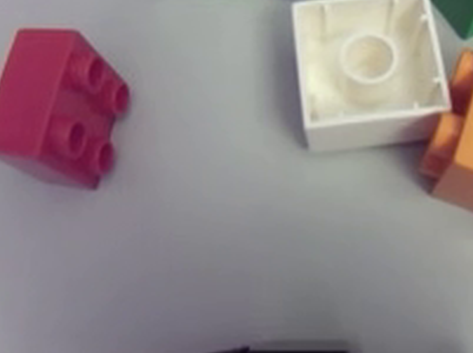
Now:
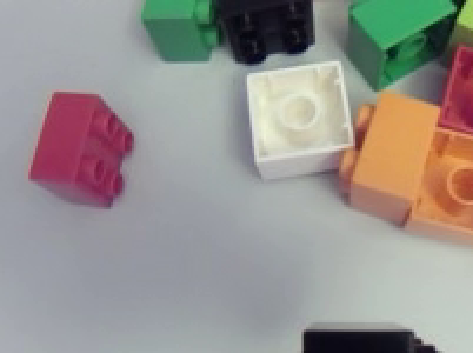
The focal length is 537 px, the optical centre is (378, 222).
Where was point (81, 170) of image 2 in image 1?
[49, 136]
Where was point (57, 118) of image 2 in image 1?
[21, 64]
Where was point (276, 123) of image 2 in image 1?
[333, 74]
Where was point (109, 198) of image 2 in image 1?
[94, 177]
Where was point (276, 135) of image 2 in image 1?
[331, 91]
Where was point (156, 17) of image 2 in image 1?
out of view
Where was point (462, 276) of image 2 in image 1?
out of view
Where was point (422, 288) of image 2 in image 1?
out of view
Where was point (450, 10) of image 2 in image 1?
out of view
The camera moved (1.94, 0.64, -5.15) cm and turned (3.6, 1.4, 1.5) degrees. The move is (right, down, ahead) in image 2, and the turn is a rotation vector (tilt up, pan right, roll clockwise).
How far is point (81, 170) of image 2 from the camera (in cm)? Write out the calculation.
Same point in image 1: (49, 136)
Lens distortion: too large to triangulate
Depth ≈ 15.1 cm
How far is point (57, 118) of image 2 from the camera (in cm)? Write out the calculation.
Same point in image 1: (21, 64)
Lens distortion: too large to triangulate
Depth ≈ 15.2 cm
